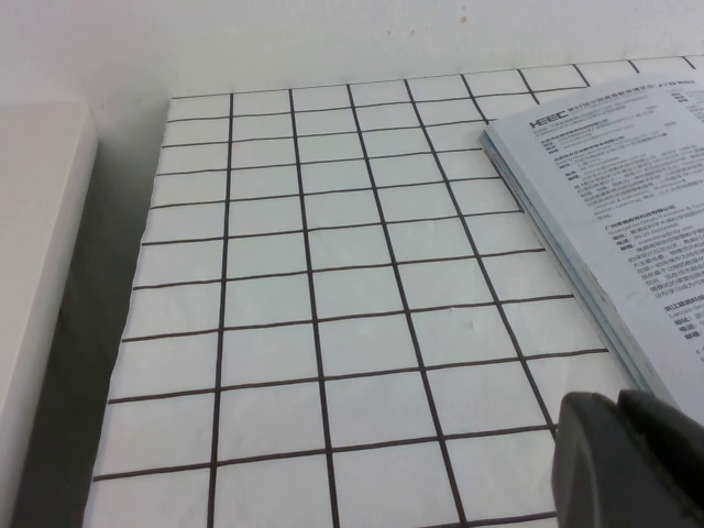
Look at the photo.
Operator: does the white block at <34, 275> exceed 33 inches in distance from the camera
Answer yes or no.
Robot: no
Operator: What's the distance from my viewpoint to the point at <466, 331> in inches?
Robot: about 13.7 inches
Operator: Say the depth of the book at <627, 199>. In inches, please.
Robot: about 15.9 inches
